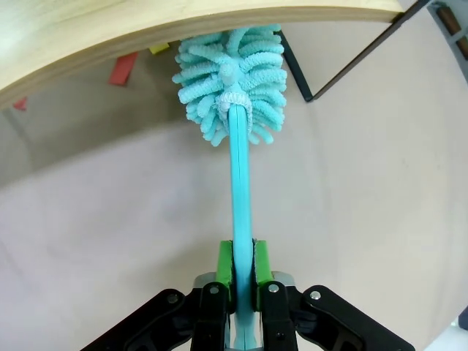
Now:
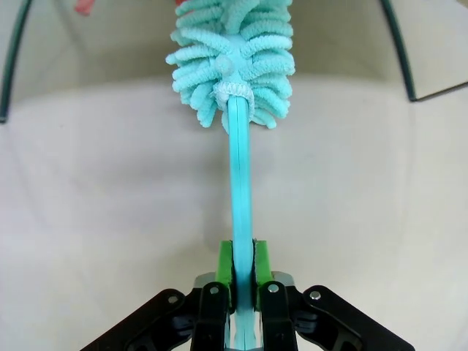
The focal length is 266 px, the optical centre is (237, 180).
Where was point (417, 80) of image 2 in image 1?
[310, 80]
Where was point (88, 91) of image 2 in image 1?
[39, 175]
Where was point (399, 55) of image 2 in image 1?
[288, 64]
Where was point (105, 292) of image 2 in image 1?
[94, 331]
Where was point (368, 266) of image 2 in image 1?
[307, 256]
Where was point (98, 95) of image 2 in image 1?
[47, 177]
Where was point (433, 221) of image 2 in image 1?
[364, 198]
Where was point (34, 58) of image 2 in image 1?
out of view
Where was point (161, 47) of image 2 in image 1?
[84, 126]
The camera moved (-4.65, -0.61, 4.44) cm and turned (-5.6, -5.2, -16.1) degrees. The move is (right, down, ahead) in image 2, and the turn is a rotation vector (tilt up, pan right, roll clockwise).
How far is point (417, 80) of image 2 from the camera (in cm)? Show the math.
Same point in image 1: (310, 80)
Lens distortion: too large to triangulate
Estimated depth ≈ 22.0 cm
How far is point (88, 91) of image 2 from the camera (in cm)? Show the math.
Same point in image 1: (39, 175)
Lens distortion: too large to triangulate
Estimated depth ≈ 18.4 cm
